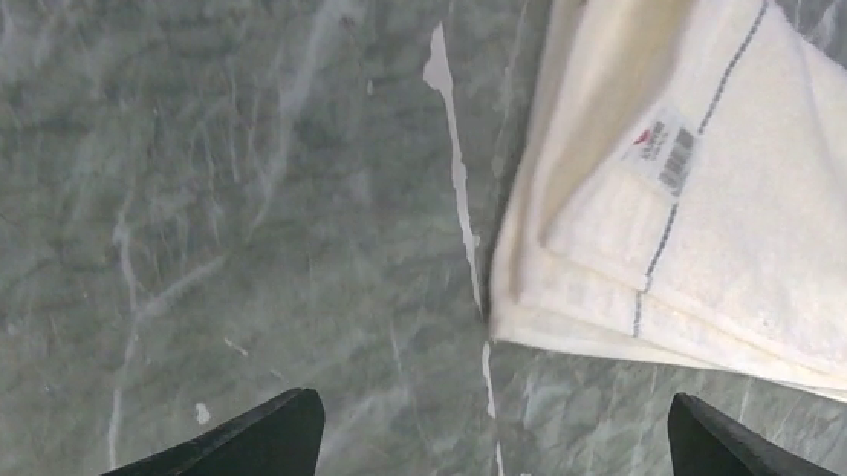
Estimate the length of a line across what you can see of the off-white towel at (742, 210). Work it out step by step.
Actual size ≈ 15.7 cm
Edges: (715, 367), (779, 9)
Apparent size = √((779 − 715)² + (367 − 9)²) = 364 px
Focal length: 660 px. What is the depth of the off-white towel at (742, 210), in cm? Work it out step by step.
Distance from the camera = focal length × actual size ÷ apparent size = 660 × 15.7 ÷ 364 = 28.5 cm
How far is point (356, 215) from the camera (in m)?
0.217
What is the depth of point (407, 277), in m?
0.231
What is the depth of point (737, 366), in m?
0.320
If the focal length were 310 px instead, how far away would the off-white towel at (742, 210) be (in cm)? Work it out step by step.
Distance from the camera = focal length × actual size ÷ apparent size = 310 × 15.7 ÷ 364 = 13.4 cm
